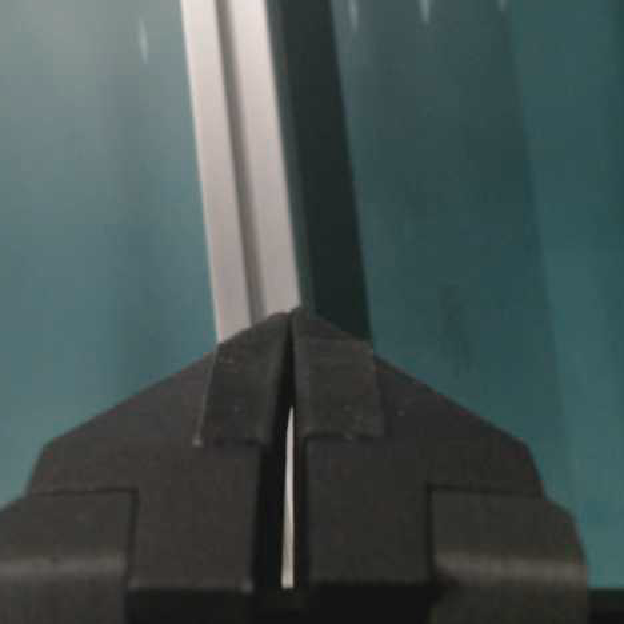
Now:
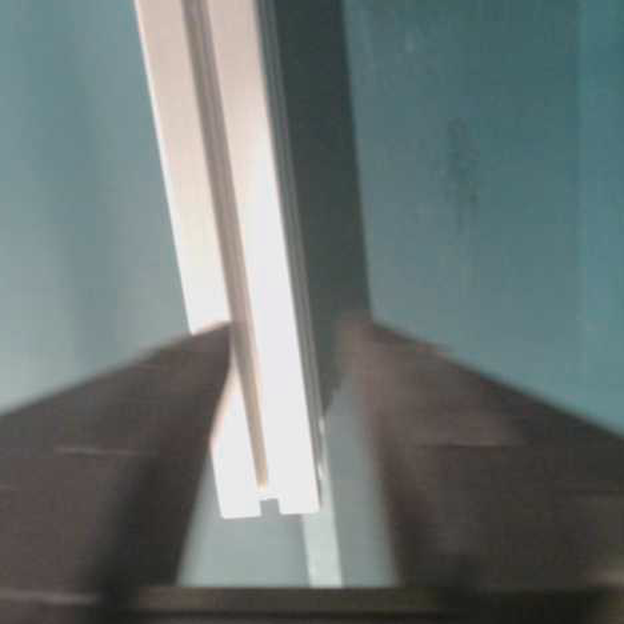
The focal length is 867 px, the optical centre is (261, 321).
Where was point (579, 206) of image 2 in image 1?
[544, 356]
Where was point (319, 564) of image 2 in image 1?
out of view
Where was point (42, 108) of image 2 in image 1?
[116, 280]
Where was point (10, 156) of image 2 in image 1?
[87, 317]
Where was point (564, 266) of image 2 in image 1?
[539, 407]
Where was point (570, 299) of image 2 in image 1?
[547, 437]
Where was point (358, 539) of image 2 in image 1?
out of view
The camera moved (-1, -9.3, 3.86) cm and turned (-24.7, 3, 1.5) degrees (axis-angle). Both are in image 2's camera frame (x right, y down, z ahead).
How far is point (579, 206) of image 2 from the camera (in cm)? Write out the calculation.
Match in image 1: (544, 356)
Lens distortion: small
Without the rotation = (544, 356) rotated by (24.7, -3, -1.5) degrees = (510, -41)
Disparity in y = -41 - 206 = -247 px
Pixels from centre = -41 - 321 = -362 px
Depth = (focal length * move down - pixels from centre * move ahead) / disparity = (867 * (-9.3) - (-362) * 3.86) / (-247) = (-8063.1 - (-1397.32)) / (-247) = -6665.78 / (-247) = 27.0 cm
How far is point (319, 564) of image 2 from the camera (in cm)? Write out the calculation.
Match in image 1: out of view, so can't triangulate
Estimated depth: about 32.2 cm
